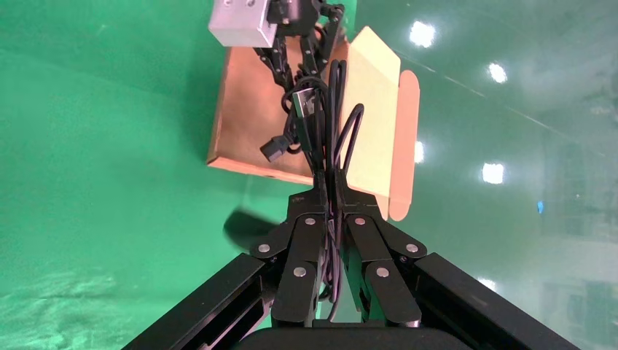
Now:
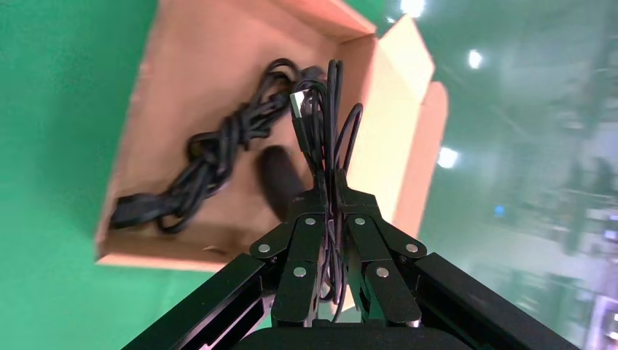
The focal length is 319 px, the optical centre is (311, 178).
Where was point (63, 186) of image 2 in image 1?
[191, 137]
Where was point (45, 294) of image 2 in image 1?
[186, 194]
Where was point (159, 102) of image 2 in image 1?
[231, 93]
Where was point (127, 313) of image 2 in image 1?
[225, 211]
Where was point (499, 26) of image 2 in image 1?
[455, 27]
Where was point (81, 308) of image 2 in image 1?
[203, 204]
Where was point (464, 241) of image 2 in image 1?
[462, 191]
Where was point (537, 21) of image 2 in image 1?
[492, 18]
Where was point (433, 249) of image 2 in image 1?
[432, 195]
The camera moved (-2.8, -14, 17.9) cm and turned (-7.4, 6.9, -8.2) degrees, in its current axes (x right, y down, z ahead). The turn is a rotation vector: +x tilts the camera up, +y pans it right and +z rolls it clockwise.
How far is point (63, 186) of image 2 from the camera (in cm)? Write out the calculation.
In image 1: (191, 137)
Lens distortion: small
Without the rotation = (191, 137) rotated by (7.4, -6.9, 8.2) degrees = (151, 69)
Shift in y = 69 − 186 = -117 px
Pixels from centre = 69 − 178 = -109 px
Depth = (focal length × move down − pixels from centre × move ahead) / shift = (319 × (-14) − (-109) × 17.9) / (-117) = (-4466 − (-1951.1)) / (-117) = -2514.9 / (-117) = 21.5 cm
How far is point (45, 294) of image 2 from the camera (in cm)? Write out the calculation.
In image 1: (186, 194)
Lens distortion: small
Without the rotation = (186, 194) rotated by (7.4, -6.9, 8.2) degrees = (140, 131)
Shift in y = 131 − 294 = -163 px
Pixels from centre = 131 − 178 = -47 px
Depth = (focal length × move down − pixels from centre × move ahead) / shift = (319 × (-14) − (-47) × 17.9) / (-163) = (-4466 − (-841.3)) / (-163) = -3624.7 / (-163) = 22.2 cm
